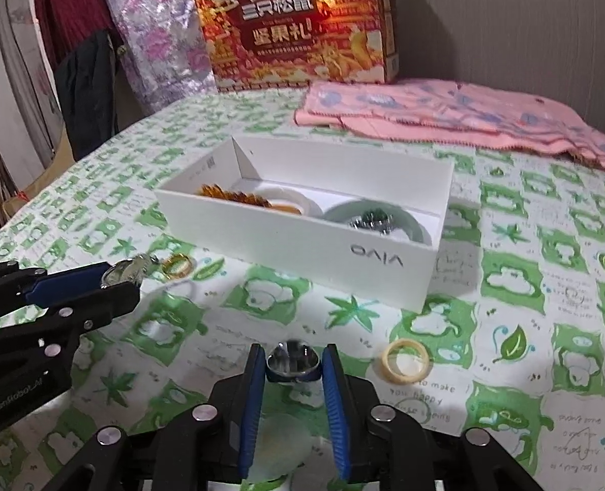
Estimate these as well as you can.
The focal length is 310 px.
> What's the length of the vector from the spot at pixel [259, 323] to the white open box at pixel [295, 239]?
4.9 centimeters.
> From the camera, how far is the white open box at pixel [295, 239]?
16.6 centimeters.
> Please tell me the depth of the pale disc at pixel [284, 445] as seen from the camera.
11.1 centimeters.
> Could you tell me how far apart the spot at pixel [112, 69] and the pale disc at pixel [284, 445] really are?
108.4 centimeters.
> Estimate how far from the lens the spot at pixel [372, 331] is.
15.1 centimeters.
